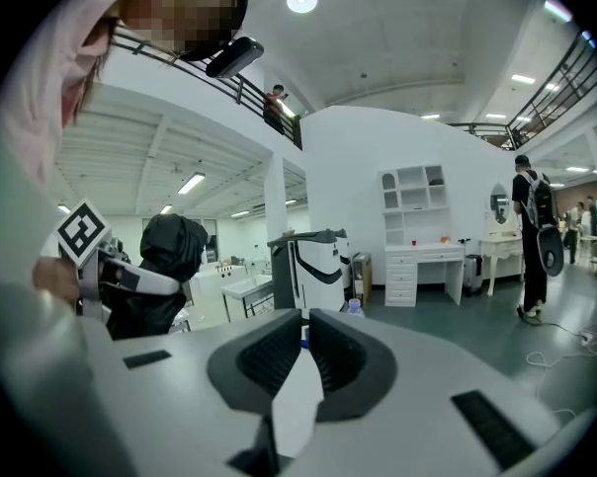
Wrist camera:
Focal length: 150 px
Q: I'm wondering how far the white-and-black machine at pixel (314, 265) is from the surface at (214, 221). I need it in metres.
A: 5.81
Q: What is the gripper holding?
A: Nothing clearly visible
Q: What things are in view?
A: A white desk with shelves, a vanity table with a mirror, a suitcase, a black-and-white machine, railings, ceiling lights and several people.
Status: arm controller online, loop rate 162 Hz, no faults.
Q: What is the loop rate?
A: 162 Hz
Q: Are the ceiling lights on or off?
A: On
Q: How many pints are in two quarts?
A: Four pints
